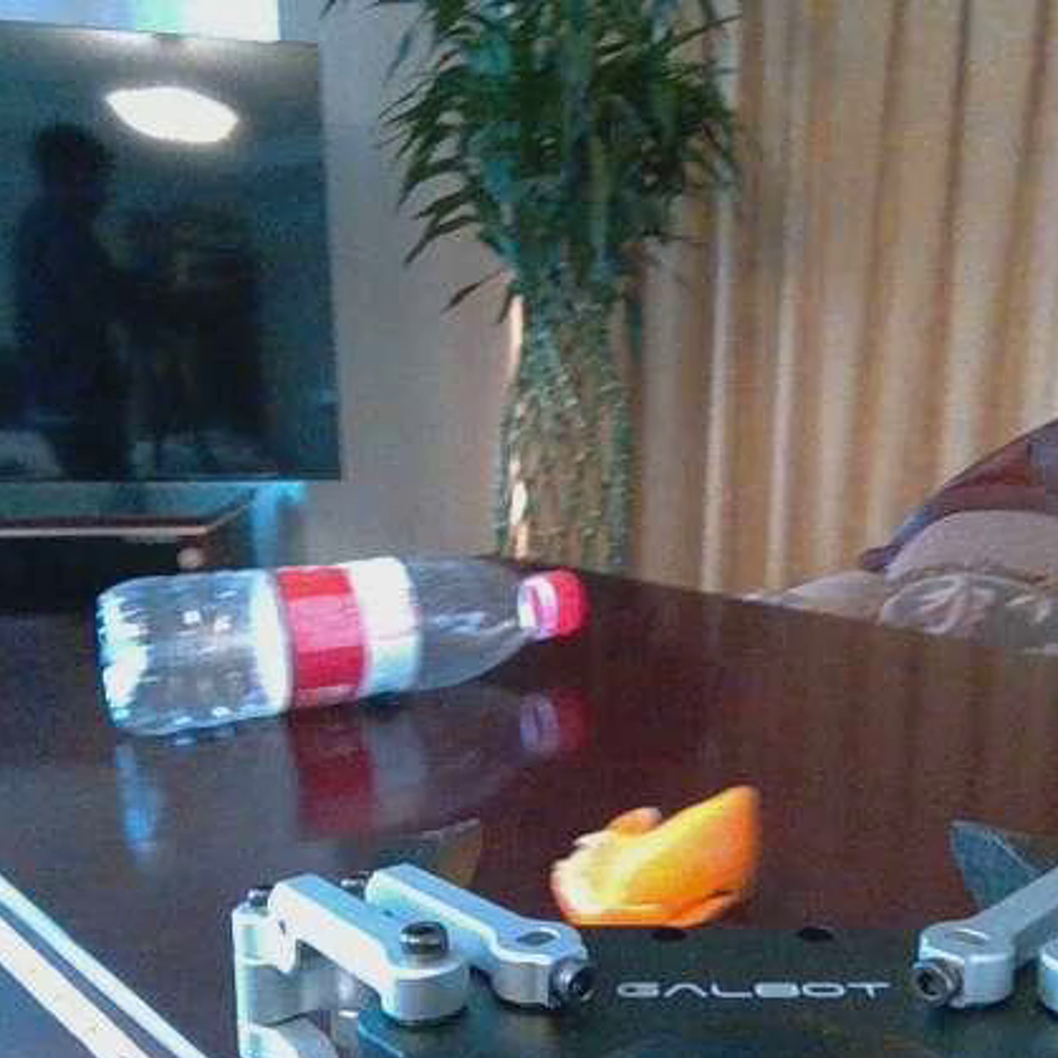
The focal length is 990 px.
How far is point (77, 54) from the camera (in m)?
2.026
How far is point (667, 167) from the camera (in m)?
2.066
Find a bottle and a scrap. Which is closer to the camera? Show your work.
Bottle: at (329, 637), depth ≈ 40.2 cm
Scrap: at (662, 859), depth ≈ 25.4 cm
Comparison: 25.4 < 40.2
Answer: scrap
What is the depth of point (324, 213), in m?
2.208
